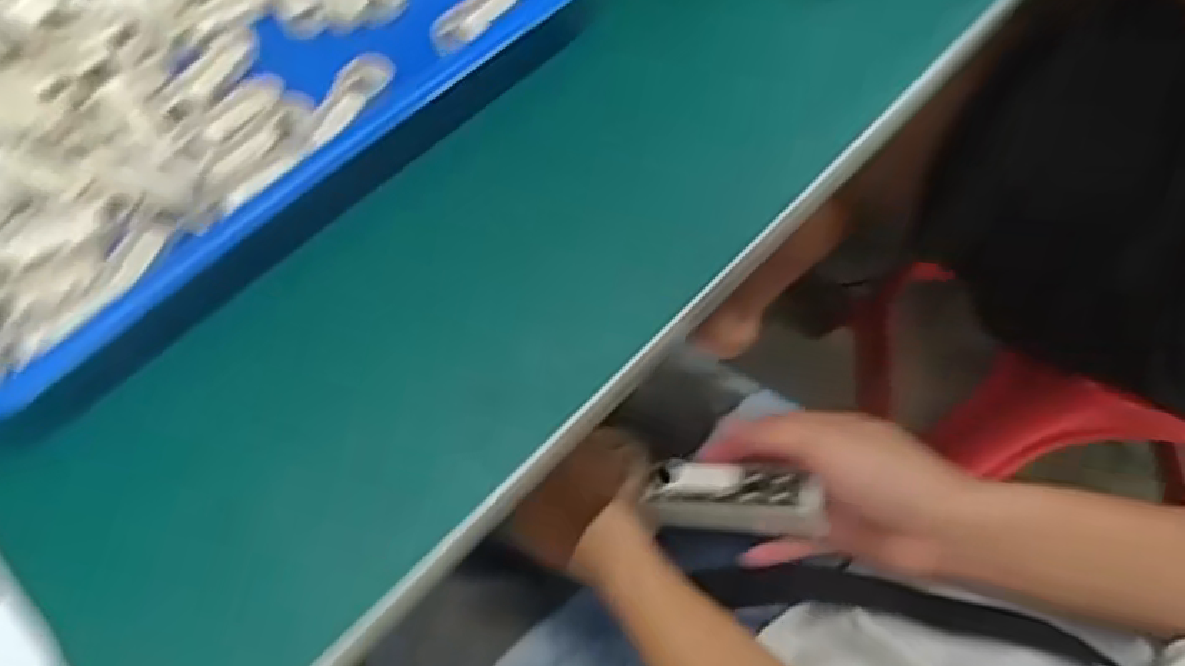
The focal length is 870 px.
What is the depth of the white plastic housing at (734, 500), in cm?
48.2
